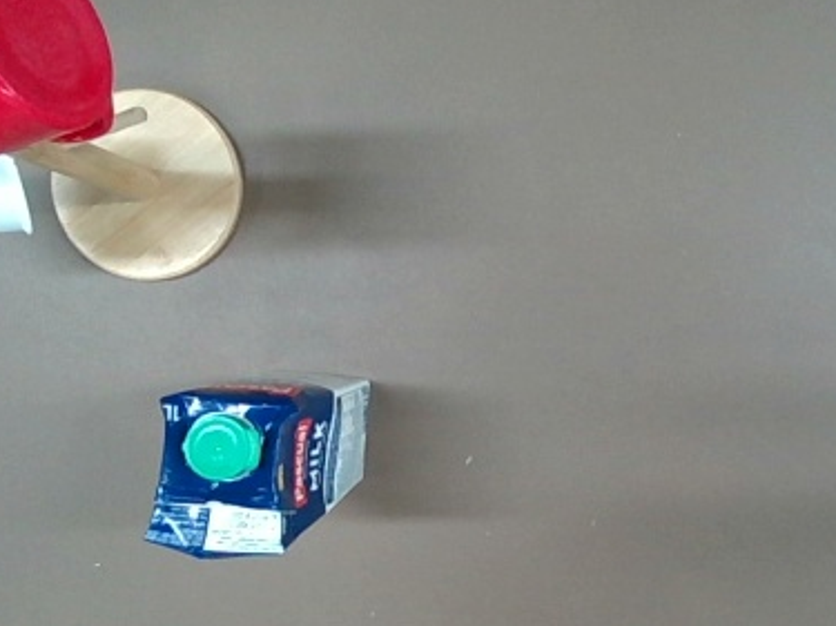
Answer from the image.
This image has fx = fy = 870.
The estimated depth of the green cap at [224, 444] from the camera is 40.2 centimetres.
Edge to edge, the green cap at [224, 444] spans 3.6 centimetres.
